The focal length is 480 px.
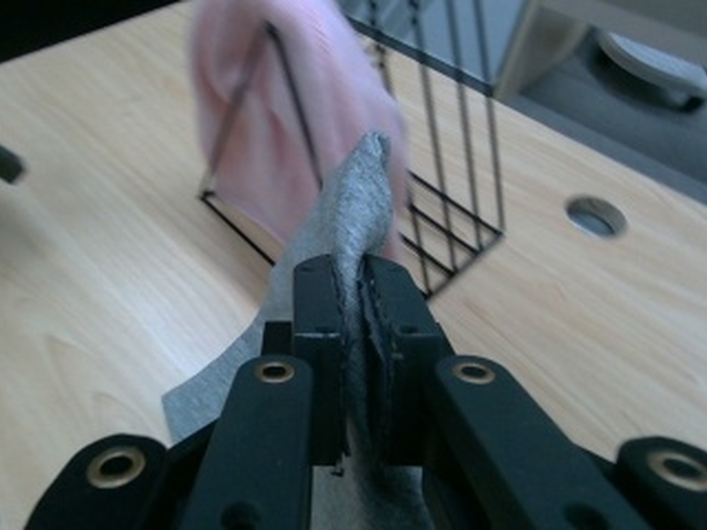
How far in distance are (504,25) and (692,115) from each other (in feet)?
2.337

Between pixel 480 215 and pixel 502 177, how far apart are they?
0.185 feet

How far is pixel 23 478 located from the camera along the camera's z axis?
0.244 m

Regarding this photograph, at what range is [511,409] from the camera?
6.5cm

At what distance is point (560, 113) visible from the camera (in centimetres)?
157.3

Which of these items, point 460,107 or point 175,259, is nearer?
point 175,259

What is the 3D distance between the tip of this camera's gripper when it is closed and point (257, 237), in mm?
268

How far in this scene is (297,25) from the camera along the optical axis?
0.206m

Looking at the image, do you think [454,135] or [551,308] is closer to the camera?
[551,308]

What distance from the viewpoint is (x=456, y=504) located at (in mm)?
68

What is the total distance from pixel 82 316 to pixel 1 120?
10.22 inches

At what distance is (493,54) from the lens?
4.830 feet

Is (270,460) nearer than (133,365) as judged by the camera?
Yes

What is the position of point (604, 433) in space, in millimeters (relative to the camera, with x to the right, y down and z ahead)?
(150, 102, 304)

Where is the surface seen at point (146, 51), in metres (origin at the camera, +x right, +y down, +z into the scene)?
(-0.234, -0.241, 0.519)

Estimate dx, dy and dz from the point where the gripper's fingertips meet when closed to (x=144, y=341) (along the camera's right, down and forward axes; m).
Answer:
(-0.135, 0.042, 0.191)

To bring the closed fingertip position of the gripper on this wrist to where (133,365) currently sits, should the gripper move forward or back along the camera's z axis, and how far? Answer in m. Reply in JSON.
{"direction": "forward", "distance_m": 0.179}

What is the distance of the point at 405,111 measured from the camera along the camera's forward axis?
49.5 cm

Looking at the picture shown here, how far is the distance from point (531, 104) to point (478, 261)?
1.395 m

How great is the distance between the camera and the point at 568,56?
1.805 meters

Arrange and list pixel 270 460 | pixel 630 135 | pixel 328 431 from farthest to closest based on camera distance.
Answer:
pixel 630 135 > pixel 328 431 > pixel 270 460

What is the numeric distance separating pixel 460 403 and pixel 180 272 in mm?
309

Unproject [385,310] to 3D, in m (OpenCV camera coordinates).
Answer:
(0.005, 0.008, 0.087)

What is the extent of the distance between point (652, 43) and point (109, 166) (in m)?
1.326

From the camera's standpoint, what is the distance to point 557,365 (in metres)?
0.329

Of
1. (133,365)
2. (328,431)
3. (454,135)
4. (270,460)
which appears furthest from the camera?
(454,135)

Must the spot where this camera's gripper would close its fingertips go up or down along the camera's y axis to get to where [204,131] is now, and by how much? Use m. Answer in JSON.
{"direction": "up", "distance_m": 0.096}
